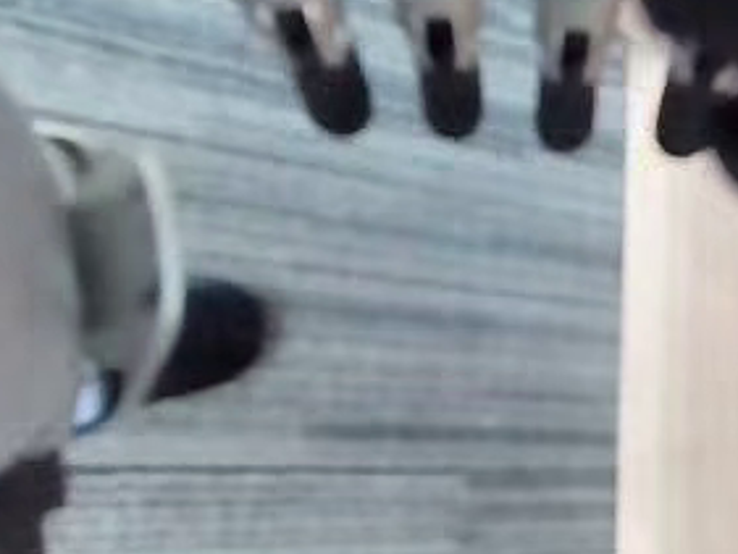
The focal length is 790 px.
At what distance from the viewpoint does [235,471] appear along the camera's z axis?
45.8cm

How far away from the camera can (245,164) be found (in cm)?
48.1

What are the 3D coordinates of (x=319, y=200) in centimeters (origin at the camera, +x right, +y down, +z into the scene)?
(-2.7, -4.6, 48.9)

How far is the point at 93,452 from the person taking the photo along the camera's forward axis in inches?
17.38

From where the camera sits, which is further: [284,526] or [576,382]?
[576,382]

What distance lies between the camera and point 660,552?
47.8cm

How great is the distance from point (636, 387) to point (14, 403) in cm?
44.8

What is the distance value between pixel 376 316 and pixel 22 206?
352 mm

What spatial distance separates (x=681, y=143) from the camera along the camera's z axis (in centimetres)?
12.3

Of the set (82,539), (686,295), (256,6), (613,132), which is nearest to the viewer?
(256,6)

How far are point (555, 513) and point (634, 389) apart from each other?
9.8cm

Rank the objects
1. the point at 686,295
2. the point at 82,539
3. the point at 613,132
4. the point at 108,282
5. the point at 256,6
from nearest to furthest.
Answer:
the point at 256,6 → the point at 108,282 → the point at 82,539 → the point at 686,295 → the point at 613,132

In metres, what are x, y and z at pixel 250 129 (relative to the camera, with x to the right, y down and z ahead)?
(-0.064, -0.085, 0.484)

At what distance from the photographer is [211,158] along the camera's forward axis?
47.7cm

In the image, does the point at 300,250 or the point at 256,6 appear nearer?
the point at 256,6

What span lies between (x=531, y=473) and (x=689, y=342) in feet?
0.44

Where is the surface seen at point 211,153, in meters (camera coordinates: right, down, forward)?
(-0.084, -0.070, 0.477)

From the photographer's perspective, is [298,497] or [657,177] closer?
[298,497]

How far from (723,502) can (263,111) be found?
374 mm

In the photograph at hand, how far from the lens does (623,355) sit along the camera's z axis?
1.752 ft

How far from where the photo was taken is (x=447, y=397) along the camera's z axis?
495 millimetres

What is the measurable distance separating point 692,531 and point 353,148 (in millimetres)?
319

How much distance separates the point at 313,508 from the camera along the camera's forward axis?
1.528 ft
